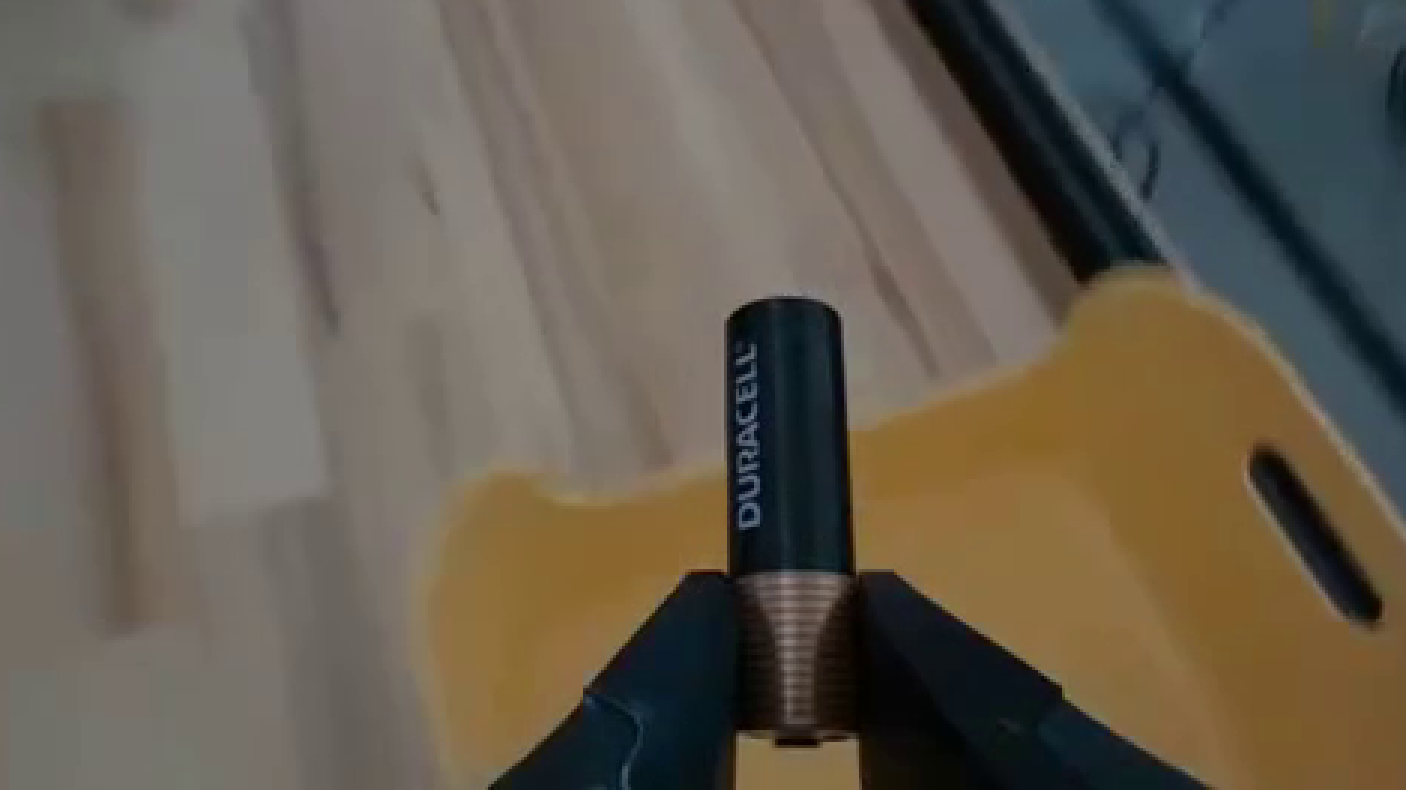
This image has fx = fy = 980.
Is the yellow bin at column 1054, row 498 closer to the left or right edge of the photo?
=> Right
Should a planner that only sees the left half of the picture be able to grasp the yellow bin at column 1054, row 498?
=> No
